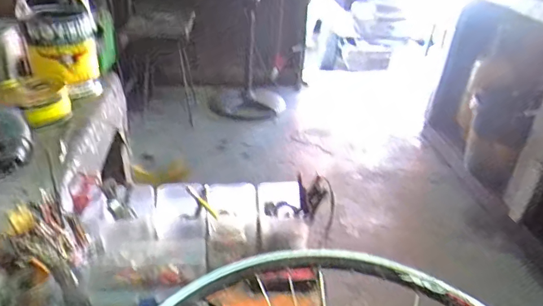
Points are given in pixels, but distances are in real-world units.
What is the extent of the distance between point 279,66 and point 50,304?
2.16 metres

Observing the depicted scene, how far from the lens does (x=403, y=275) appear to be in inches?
24.81

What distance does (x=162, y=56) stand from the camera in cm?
217.6

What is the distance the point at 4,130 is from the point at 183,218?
0.42 metres

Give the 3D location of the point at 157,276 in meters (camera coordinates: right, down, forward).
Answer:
(-0.180, 0.196, 0.716)

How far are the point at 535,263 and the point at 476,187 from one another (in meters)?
0.42

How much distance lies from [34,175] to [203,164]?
121.8 centimetres

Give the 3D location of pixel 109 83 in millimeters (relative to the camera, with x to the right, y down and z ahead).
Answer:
(-465, -200, 1299)

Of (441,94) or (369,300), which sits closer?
(369,300)

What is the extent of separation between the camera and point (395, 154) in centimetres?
215.6

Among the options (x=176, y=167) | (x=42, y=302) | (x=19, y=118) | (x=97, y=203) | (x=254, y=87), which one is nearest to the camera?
(x=42, y=302)

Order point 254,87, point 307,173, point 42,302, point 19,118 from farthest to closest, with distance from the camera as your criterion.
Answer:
point 254,87 > point 307,173 > point 19,118 > point 42,302

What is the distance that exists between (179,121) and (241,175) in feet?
1.72

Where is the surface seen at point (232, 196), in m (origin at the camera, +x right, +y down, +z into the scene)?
(-0.073, 0.081, 0.846)

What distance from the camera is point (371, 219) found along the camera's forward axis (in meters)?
1.76

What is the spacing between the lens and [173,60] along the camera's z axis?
2.18 meters

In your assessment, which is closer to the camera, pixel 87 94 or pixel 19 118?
pixel 19 118

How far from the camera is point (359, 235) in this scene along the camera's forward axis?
5.323 feet

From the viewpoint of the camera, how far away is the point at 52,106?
102.7 centimetres

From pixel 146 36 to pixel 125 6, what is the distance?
162mm

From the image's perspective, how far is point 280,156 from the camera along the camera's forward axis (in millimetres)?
2324

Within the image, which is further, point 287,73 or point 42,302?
point 287,73

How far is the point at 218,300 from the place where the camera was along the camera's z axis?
0.72 metres
